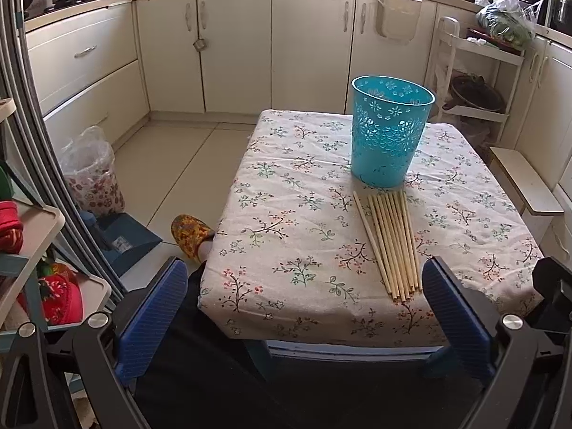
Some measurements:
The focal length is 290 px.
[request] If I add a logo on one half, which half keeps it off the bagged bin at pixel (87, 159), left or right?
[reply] Right
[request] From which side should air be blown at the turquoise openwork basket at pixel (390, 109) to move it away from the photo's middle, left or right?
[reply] Left
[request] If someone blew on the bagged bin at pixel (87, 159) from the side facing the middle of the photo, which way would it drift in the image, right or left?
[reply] Left
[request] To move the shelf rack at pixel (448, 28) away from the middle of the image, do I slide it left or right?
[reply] Right
